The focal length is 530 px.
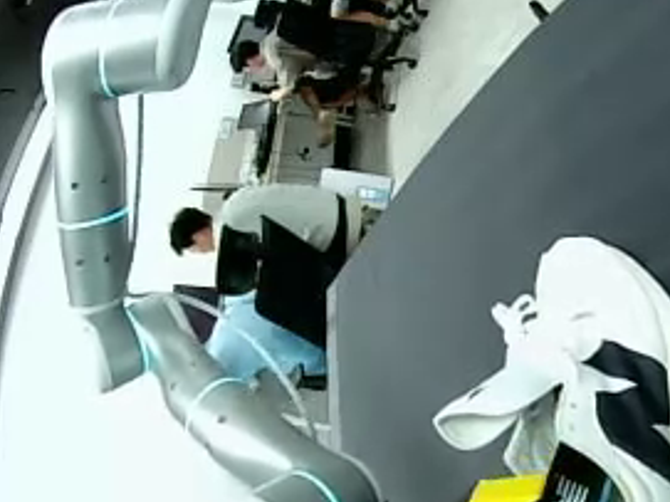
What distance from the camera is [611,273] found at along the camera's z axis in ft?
1.087

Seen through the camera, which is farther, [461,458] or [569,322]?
[461,458]

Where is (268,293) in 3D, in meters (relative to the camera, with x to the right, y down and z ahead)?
(-0.238, 0.139, 1.856)

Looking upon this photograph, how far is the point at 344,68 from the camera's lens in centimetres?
356.5

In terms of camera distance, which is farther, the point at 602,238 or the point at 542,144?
the point at 542,144

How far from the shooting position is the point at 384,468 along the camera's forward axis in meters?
0.784

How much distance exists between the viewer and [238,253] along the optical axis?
186.2cm

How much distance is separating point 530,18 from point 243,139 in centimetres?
246.2

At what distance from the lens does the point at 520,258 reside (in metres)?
0.517

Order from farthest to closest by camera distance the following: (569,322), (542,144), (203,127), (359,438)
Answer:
(203,127)
(359,438)
(542,144)
(569,322)

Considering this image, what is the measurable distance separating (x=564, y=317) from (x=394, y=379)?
1.619 ft

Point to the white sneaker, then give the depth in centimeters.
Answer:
[624,406], 26.7 centimeters

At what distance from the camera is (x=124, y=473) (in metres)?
2.780

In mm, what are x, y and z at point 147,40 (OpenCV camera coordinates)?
(-219, -237, 519)

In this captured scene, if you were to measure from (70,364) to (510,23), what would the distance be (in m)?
3.094

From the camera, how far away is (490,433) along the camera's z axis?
0.304 meters

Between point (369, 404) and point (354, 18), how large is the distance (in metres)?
3.228

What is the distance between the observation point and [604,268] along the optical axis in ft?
1.108
